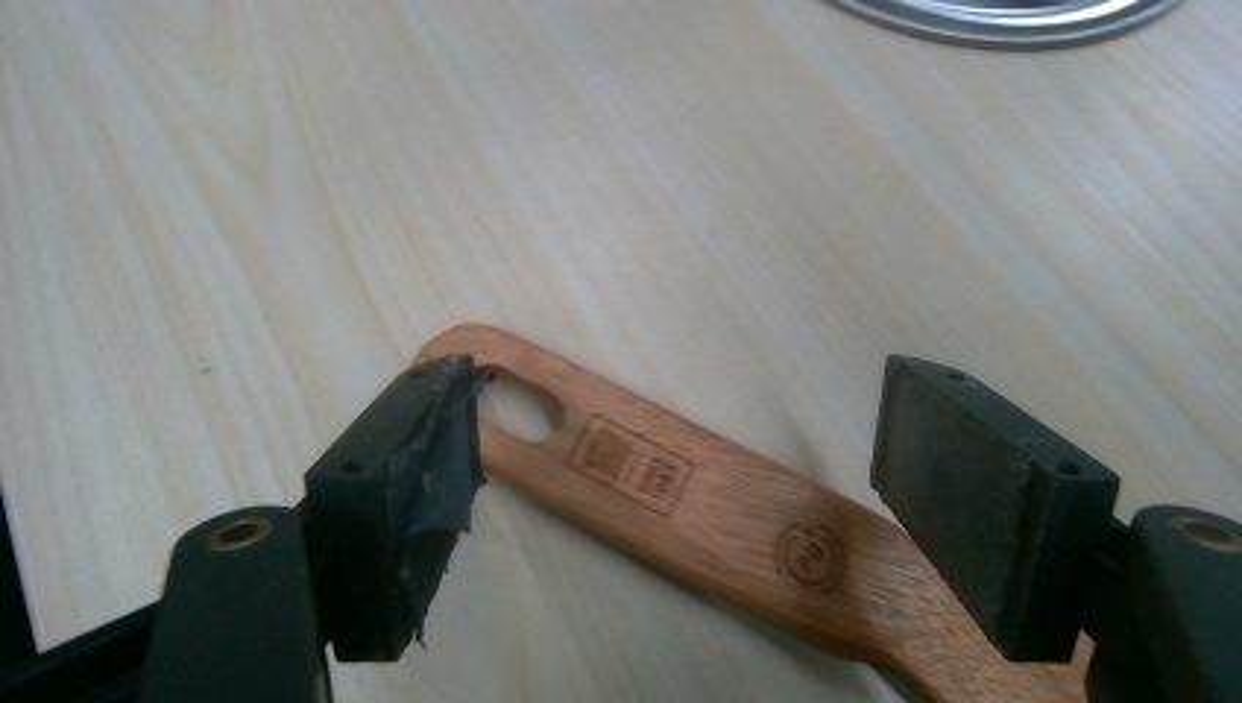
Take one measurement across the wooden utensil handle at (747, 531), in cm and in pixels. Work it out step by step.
True size ≈ 2.4 cm
Edge pixels: (718, 592), (780, 465)
Apparent size = √((780 − 718)² + (592 − 465)²) = 141 px
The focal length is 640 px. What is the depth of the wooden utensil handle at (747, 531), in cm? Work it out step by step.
Distance from the camera = focal length × true size ÷ apparent size = 640 × 2.4 ÷ 141 = 10.9 cm
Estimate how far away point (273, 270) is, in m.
0.134
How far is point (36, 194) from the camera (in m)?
0.140
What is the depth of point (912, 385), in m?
0.086
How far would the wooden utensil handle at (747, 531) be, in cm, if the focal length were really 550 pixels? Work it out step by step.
Distance from the camera = focal length × true size ÷ apparent size = 550 × 2.4 ÷ 141 = 9.4 cm
